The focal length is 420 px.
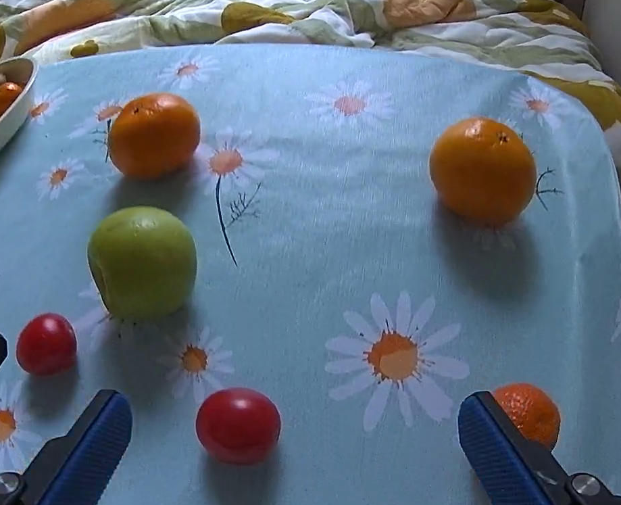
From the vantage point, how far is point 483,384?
0.550 ft

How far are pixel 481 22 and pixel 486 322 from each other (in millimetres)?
788

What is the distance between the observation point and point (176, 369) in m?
0.178

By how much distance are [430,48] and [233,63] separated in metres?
0.507

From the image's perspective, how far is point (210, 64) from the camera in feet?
1.065

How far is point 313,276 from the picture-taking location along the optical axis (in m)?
0.203

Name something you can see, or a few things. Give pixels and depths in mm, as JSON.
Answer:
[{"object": "small mandarin", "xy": [528, 412], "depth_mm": 131}, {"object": "daisy-print desk", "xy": [426, 497], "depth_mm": 142}]

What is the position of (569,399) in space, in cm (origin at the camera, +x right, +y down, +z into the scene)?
(12.2, 6.6, 15.7)

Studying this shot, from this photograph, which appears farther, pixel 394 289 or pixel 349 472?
pixel 394 289

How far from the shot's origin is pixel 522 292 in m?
0.192

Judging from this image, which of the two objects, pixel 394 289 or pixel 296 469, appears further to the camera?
pixel 394 289

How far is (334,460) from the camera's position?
0.153 m

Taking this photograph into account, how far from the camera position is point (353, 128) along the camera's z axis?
0.264m

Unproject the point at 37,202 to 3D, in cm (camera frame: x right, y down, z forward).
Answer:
(-19.2, -3.9, 24.7)

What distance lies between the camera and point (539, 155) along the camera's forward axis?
24.9 cm

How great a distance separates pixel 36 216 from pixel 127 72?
0.566 feet

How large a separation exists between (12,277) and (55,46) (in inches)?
29.92

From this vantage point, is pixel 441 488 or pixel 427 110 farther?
pixel 427 110
